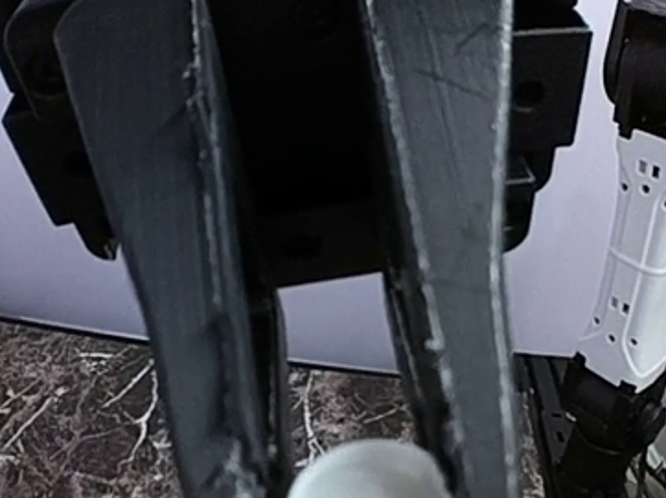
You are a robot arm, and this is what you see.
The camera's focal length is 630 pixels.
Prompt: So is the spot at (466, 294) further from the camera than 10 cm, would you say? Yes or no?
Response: No

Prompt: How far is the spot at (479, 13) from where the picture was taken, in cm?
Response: Roughly 6.9 cm.

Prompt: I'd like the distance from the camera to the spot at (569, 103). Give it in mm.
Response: 108 mm or so.

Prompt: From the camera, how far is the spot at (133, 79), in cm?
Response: Depth: 6.8 cm.

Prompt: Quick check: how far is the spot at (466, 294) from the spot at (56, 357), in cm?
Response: About 69.1 cm apart.

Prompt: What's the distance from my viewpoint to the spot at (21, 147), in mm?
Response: About 98 mm.

